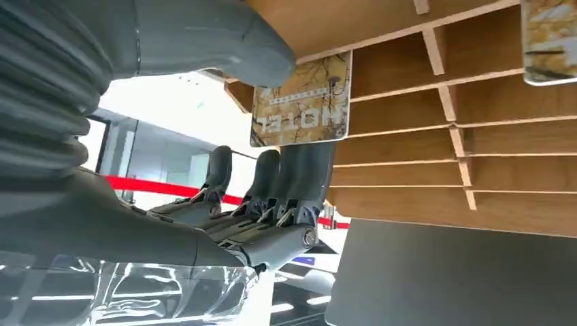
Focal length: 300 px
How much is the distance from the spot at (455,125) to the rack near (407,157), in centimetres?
It's about 3.4 centimetres.
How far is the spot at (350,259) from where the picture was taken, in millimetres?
Roughly 300 millimetres.
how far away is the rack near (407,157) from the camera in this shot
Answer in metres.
0.161 metres from the camera.
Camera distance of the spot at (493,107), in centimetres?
About 12.4 centimetres.
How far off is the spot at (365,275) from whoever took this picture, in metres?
That's 0.281 metres.
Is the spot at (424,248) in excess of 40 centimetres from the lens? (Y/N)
N
